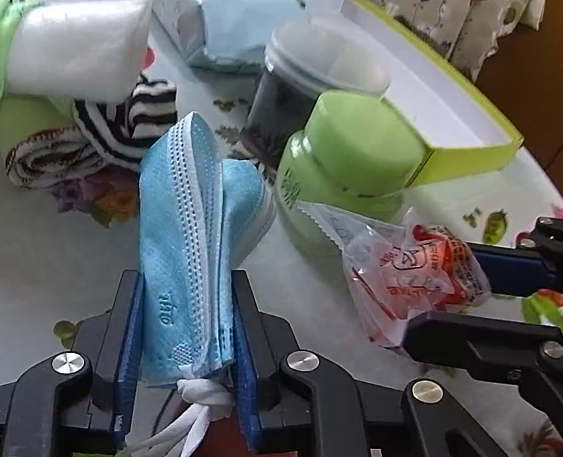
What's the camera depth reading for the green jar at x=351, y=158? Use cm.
approximately 15.6 cm

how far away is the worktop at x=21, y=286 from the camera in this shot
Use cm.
approximately 13.0 cm

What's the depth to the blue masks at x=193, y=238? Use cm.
approximately 11.0 cm

